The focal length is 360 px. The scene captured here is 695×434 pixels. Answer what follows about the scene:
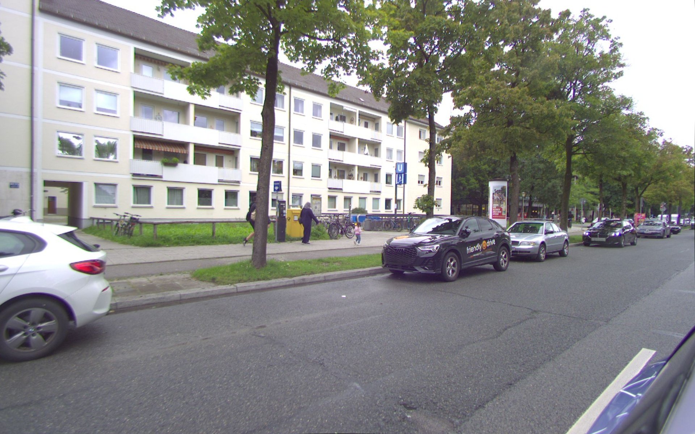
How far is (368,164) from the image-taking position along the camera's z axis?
132ft

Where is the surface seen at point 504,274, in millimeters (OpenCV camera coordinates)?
(4246, 1551, 9417)

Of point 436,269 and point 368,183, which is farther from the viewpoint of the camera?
point 368,183

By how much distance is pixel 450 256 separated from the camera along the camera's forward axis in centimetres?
836

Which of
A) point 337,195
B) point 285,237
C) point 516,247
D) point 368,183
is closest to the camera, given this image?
point 516,247

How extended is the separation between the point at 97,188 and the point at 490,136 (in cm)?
2420

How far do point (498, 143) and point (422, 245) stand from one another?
33.9ft

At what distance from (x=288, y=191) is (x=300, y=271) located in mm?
25226

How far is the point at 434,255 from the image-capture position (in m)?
8.10

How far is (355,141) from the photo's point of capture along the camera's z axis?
39207mm

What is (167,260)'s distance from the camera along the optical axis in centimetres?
956

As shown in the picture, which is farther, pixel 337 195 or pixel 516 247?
pixel 337 195

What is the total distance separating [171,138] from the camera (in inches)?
1039

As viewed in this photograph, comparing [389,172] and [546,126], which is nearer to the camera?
[546,126]

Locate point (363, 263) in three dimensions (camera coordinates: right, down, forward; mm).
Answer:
(596, 1382, 10254)

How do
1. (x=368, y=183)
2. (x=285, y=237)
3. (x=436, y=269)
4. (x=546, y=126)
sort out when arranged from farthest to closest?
(x=368, y=183), (x=546, y=126), (x=285, y=237), (x=436, y=269)

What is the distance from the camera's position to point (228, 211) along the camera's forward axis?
29531mm

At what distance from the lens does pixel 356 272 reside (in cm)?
921

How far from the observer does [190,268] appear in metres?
8.63

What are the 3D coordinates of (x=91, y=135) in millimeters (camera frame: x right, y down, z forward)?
(-16267, -4846, 23266)

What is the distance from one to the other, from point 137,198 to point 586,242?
29206 millimetres

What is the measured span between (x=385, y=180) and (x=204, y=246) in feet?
105

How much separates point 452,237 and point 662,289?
4.21 metres
